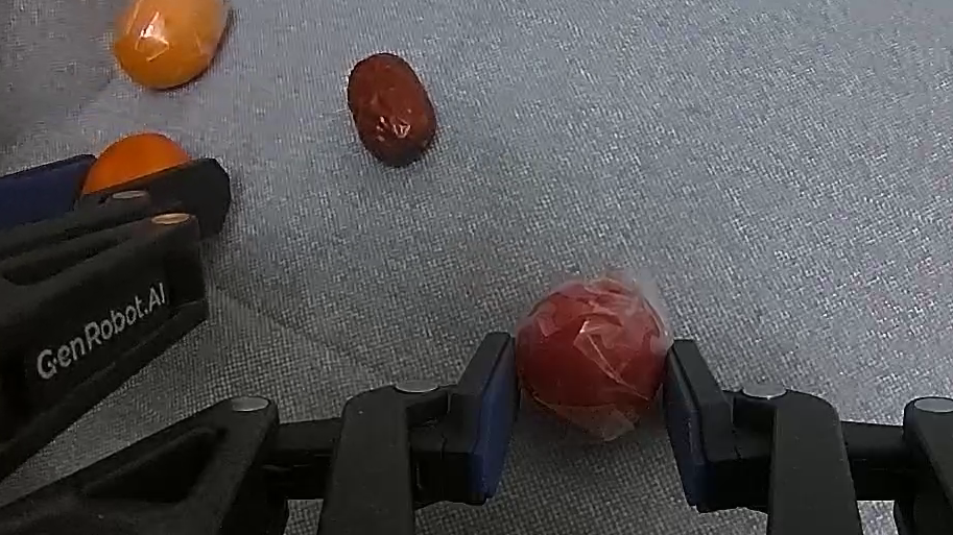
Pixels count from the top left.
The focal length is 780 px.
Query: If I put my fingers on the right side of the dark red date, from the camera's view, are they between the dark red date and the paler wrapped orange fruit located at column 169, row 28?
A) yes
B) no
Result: B)
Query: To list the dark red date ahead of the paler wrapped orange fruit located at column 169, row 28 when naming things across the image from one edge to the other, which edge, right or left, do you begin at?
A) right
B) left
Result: A)
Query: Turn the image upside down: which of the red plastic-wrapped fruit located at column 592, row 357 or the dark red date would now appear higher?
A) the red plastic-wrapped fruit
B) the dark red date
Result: A)
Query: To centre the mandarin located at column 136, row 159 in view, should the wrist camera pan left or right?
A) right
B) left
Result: B)
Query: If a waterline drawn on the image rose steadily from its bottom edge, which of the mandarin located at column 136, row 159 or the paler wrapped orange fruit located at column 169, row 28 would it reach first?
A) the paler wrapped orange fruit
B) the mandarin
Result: B)
